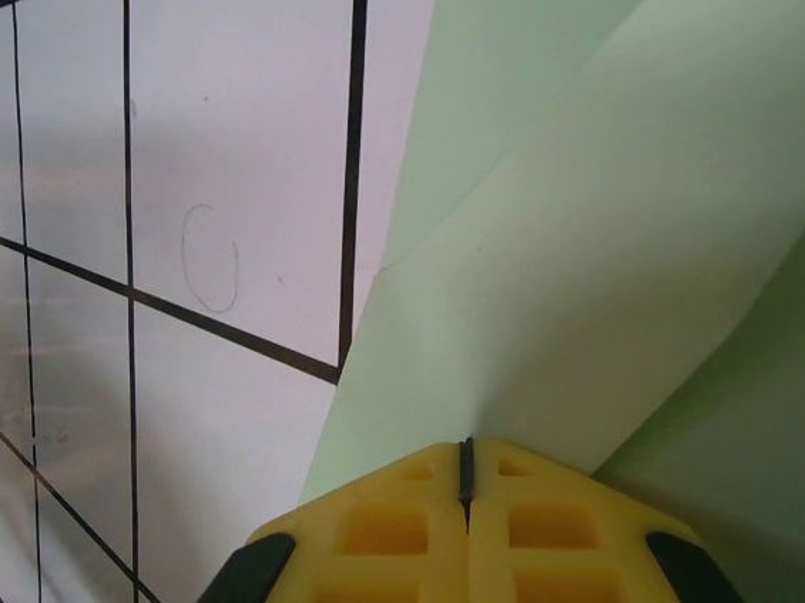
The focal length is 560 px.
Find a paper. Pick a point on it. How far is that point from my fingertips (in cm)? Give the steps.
Where the fingertips would meet: at (467, 474), depth ≈ 9.3 cm
Paper: at (567, 295), depth ≈ 8.0 cm
Forward = object depth − fingertip depth = 8.0 − 9.3 = -1.3 cm
Right of the fingertips ≈ 1.4 cm
Down from the fingertips ≈ -3.0 cm
Total distance = √(forward² + right² + down²) = √((-1.3)² + 1.4² + (-3.0)²) = 3.6 cm
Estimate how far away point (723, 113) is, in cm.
6.6
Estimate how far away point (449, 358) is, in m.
0.096
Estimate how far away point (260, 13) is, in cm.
12.3
